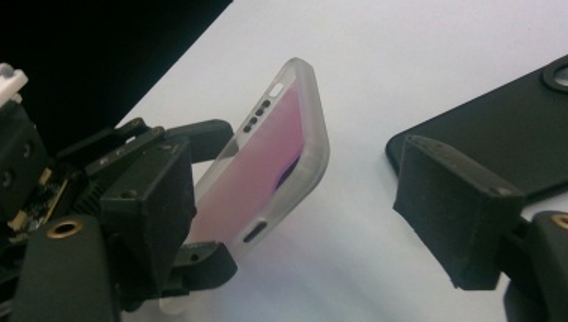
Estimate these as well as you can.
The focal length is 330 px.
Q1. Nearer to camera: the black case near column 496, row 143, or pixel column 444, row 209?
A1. pixel column 444, row 209

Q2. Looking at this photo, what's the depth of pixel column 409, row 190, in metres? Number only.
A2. 0.103

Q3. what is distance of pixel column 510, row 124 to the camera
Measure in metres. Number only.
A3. 0.200

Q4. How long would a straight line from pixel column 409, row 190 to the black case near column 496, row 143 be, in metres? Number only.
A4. 0.130

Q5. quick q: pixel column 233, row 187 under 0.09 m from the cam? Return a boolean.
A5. False

